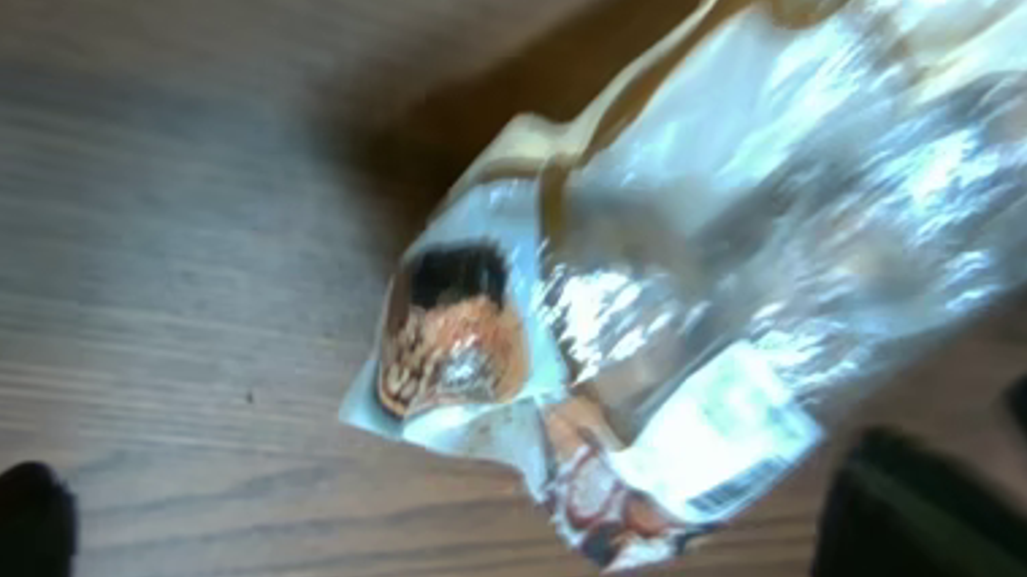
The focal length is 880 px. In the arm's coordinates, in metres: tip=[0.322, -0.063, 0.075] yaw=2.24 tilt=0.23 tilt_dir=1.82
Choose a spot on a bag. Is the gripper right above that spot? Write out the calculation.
Bag: pixel (833, 174)
Spot straight below the gripper: (329, 140)
Error right in the image ≈ 0.097 m
Error up in the image ≈ -0.008 m
Image right, in the arm's axes = (cos(yaw), sin(yaw)) = (cos(2.24), sin(2.24)) = (-0.620, 0.784)
Image up, in the arm's axes = (-sin(yaw), cos(yaw)) = (-0.784, -0.620)
Move = error right × image right + error up × image up = 0.097 × (-0.620, 0.784) + (-0.008) × (-0.784, -0.620) = (-0.054, 0.081) m
New position = tip + move = (0.322, -0.063) + (-0.054, 0.081) = (0.268, 0.018) m
Distance to move = √((-0.054)² + 0.081²) = 0.097 m
Lined up (within 0.02 m)? 0.097 ≥ 0.02, so no
